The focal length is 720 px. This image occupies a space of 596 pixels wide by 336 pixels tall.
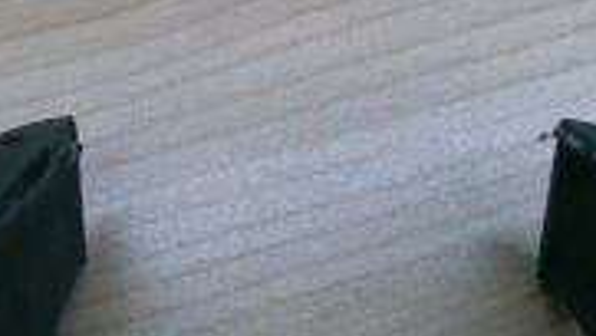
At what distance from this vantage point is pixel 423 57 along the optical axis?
0.125 metres

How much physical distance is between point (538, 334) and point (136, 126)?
68 mm

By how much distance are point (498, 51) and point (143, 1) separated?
0.064 meters

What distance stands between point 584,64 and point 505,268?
0.137 ft

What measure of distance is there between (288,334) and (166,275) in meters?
0.020

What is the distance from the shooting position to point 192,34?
12.5cm

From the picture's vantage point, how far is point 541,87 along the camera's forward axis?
0.124 m

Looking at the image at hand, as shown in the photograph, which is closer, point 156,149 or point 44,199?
point 44,199

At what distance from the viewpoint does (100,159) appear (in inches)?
4.44

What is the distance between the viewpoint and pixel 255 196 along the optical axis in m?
0.112

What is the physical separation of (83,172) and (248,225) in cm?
2.8

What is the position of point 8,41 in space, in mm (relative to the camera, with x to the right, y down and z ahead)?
(-51, -22, 121)

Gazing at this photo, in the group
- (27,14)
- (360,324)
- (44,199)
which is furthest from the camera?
(27,14)

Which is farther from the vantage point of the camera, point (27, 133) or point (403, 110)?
point (403, 110)

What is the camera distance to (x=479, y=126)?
12.0 cm

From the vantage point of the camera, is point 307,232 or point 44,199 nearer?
point 44,199

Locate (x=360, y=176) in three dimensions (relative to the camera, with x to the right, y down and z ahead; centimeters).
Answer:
(1.0, 0.1, 11.4)

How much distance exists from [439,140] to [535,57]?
0.98 inches

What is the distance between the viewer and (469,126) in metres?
0.120

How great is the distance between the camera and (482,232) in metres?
0.112

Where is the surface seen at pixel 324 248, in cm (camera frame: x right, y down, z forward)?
(0.4, 1.2, 10.9)

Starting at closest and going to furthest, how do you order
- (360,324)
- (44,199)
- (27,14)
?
1. (44,199)
2. (360,324)
3. (27,14)

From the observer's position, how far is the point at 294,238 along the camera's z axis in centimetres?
10.9
